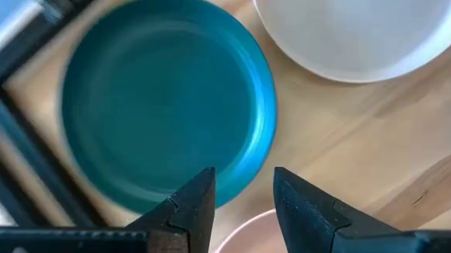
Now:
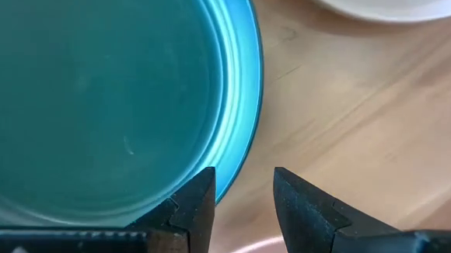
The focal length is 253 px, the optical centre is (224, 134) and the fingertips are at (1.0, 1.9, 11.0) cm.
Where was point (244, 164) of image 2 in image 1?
[263, 165]
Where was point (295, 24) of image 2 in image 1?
[297, 80]
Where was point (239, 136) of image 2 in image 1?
[261, 145]
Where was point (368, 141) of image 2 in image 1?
[345, 151]
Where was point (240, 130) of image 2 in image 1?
[262, 142]
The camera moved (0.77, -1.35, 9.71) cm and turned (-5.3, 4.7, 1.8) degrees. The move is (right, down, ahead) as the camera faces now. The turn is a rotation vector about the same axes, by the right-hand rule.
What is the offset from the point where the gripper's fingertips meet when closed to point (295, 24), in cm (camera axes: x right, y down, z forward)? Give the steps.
In image 1: (297, 80)
Lens distortion: small
Corrected for the turn = (297, 80) rotated by (5.3, -4.7, -1.8) degrees = (274, 54)
Parallax in y = 54 - 24 = 30 px
Pixels from centre = 54 - 134 = -80 px
Depth = (focal length · move down - pixels from centre · move ahead) / parallax = (253 · (-1.35) - (-80) · 9.71) / 30 = (-341.55 - (-776.8)) / 30 = 435.25 / 30 = 14.5 cm
Right of the camera = (x - centre x) · depth / focal length = (295 - 224) · 14.5 / 253 = 4.1 cm
Down from the camera = (y - centre y) · depth / focal length = (24 - 134) · 14.5 / 253 = -6.3 cm
From the fingertips = (right, down, depth) - fingertips = (4.1, -6.3, 14.5) - (1.0, 1.9, 11.0) = (3.1, -8.2, 3.5) cm
Would closing now pinch that exact spot? no
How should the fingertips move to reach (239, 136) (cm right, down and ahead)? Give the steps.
In image 1: (261, 145)
Lens distortion: small
Corrected for the turn = (261, 145) rotated by (5.3, -4.7, -1.8) degrees = (240, 121)
Parallax in y = 121 - 136 = -15 px
Pixels from centre = 121 - 134 = -13 px
Depth = (focal length · move down - pixels from centre · move ahead) / parallax = (253 · (-1.35) - (-13) · 9.71) / (-15) = (-341.55 - (-126.23)) / (-15) = -215.32 / (-15) = 14.4 cm
Right of the camera = (x - centre x) · depth / focal length = (239 - 224) · 14.4 / 253 = 0.9 cm
Down from the camera = (y - centre y) · depth / focal length = (136 - 134) · 14.4 / 253 = 0.1 cm
From the fingertips = (right, down, depth) - fingertips = (0.9, 0.1, 14.4) - (1.0, 1.9, 11.0) = (-0.1, -1.8, 3.4) cm
Would closing now pinch that exact spot? no
